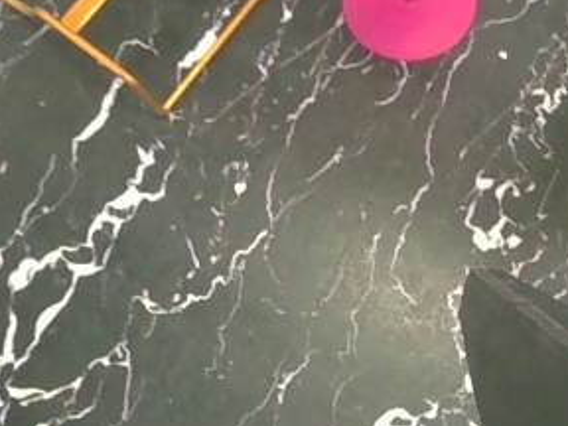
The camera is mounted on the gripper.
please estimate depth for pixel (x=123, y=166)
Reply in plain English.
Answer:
It's roughly 48.3cm from the lens.
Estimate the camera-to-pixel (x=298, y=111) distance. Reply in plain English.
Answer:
Around 48.2cm.
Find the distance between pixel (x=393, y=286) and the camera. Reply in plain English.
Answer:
About 45.9cm.
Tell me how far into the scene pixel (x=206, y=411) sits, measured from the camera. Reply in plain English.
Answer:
Around 45.4cm.
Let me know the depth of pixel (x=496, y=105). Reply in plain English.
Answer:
Maybe 47.4cm.
